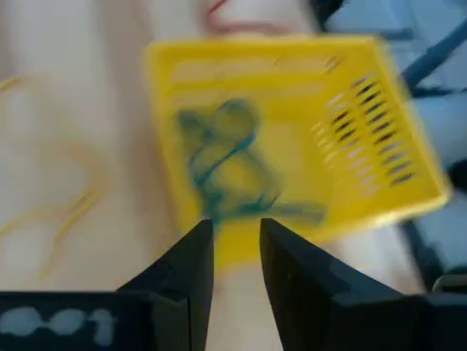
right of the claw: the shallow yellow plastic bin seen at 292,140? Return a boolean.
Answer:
true
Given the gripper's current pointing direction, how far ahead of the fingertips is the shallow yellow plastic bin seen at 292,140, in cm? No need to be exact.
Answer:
13
